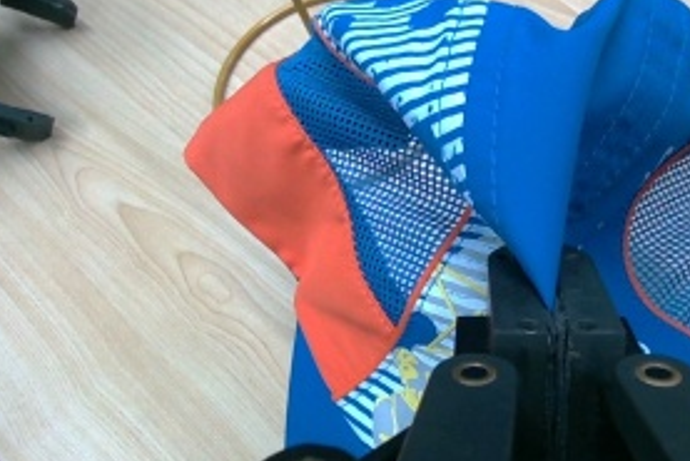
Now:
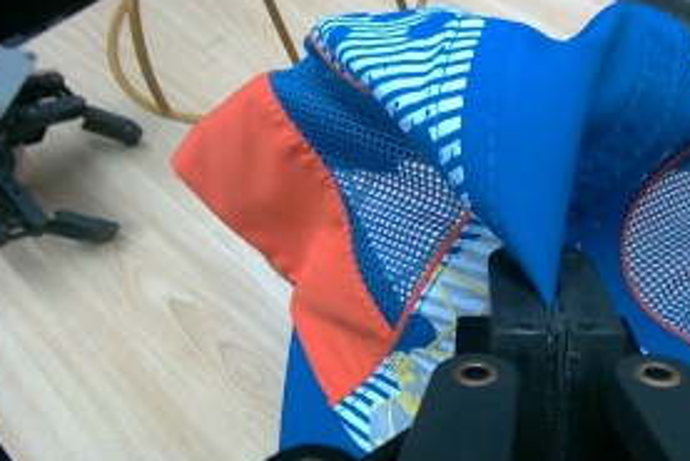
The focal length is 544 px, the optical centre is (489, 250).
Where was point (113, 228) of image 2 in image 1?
[45, 121]
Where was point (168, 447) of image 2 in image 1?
[120, 372]
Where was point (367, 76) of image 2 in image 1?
moved
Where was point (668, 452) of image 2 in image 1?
on the gripper
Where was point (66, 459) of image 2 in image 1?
[3, 388]
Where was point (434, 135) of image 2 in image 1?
moved
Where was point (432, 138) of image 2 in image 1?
moved
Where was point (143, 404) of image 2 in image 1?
[90, 325]
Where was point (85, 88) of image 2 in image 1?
out of view
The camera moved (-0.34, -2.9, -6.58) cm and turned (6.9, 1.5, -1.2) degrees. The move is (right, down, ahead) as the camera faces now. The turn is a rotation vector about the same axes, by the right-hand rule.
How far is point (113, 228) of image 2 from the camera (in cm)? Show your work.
Match in image 1: (45, 121)
Lens distortion: small
With the camera's turn undone = (45, 121) rotated by (-6.9, -1.5, 1.2) degrees = (33, 177)
Parallax in x = 33 - 113 = -80 px
Pixels from centre = 33 - 489 = -456 px
Depth = (focal length * move right - pixels from centre * move ahead) / parallax = (544 * (-0.34) - (-456) * (-6.58)) / (-80) = (-184.96 - 3000.48) / (-80) = -3185.44 / (-80) = 39.8 cm
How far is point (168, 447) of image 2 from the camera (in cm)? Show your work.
Match in image 1: (120, 372)
Lens distortion: small
With the camera's turn undone = (120, 372) rotated by (-6.9, -1.5, 1.2) degrees = (82, 438)
Parallax in x = 82 - 168 = -86 px
Pixels from centre = 82 - 489 = -407 px
Depth = (focal length * move right - pixels from centre * move ahead) / parallax = (544 * (-0.34) - (-407) * (-6.58)) / (-86) = (-184.96 - 2678.06) / (-86) = -2863.02 / (-86) = 33.3 cm
